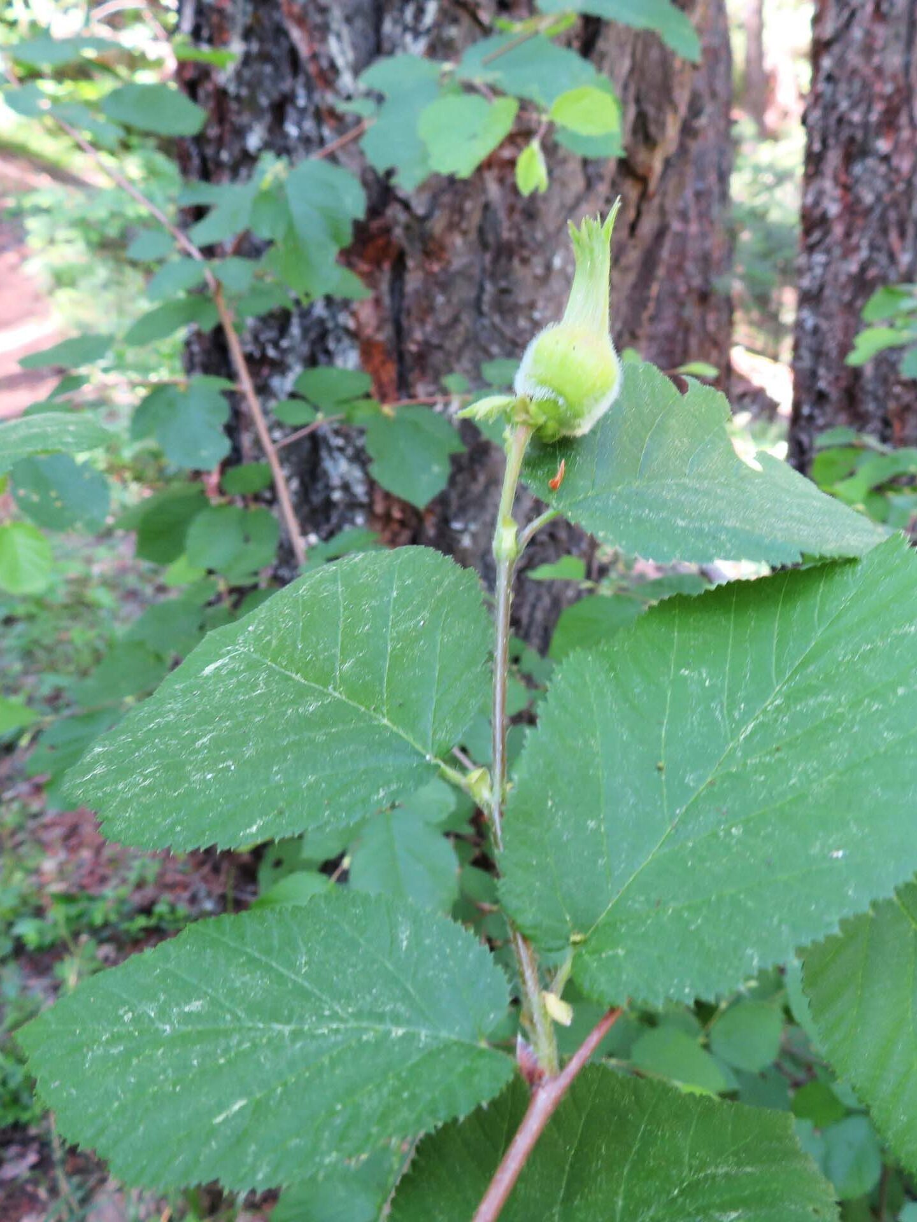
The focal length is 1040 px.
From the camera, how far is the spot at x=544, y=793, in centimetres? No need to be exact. 14 centimetres
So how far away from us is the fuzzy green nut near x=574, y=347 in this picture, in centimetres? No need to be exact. 15 centimetres
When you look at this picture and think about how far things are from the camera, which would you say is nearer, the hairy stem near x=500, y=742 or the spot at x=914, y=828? The spot at x=914, y=828
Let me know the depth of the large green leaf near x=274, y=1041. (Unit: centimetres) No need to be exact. 13 centimetres
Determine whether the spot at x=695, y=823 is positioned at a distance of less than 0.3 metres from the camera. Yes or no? Yes
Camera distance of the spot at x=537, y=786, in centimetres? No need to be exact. 14 centimetres
